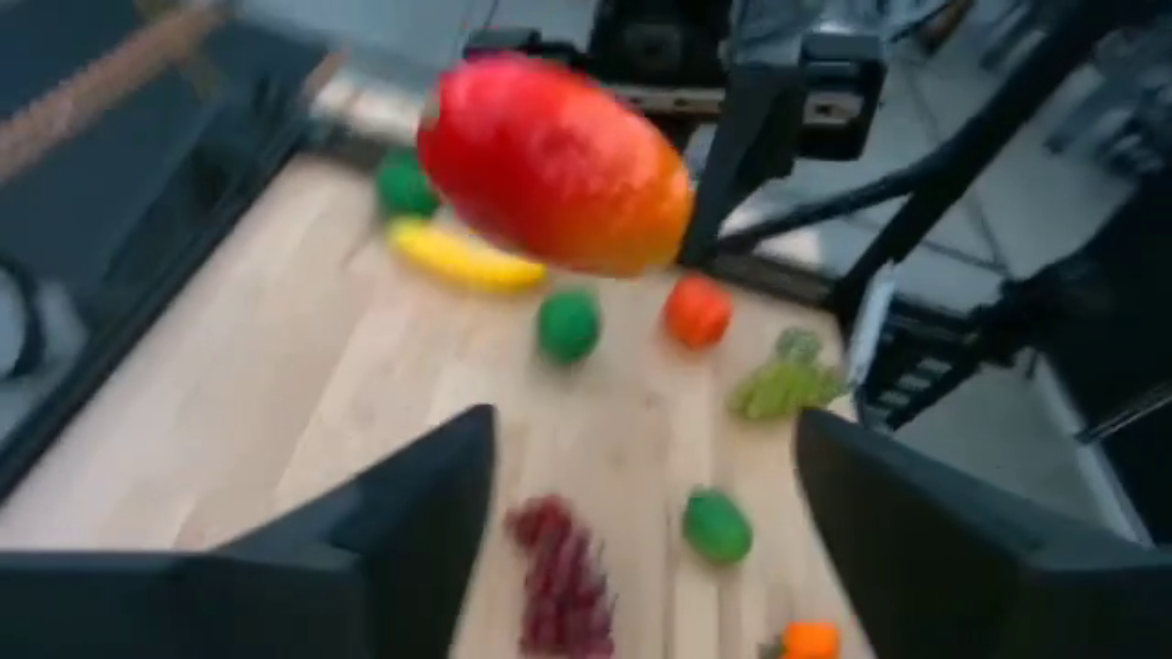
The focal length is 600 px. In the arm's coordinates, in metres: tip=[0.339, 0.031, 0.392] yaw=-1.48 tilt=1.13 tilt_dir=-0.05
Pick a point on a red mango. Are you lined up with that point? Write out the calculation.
Red mango: pixel (555, 171)
Where the gripper would land, going straight down: below the picture
Offset right in the picture ≈ -0.020 m
Offset up in the picture ≈ 0.086 m
Picture right, in the arm's axes = (cos(yaw), sin(yaw)) = (cos(-1.48), sin(-1.48)) = (0.091, -0.996)
Picture up, in the arm's axes = (-sin(yaw), cos(yaw)) = (0.996, 0.091)
Move = offset right * picture right + offset up * picture up = -0.020 * (0.091, -0.996) + 0.086 * (0.996, 0.091) = (0.084, 0.028) m
New position = tip + move = (0.339, 0.031) + (0.084, 0.028) = (0.423, 0.059) m
Distance to move = sqrt(0.084^2 + 0.028^2) = 0.089 m
Lined up (within 0.02 m)? 0.089 >= 0.02, so no
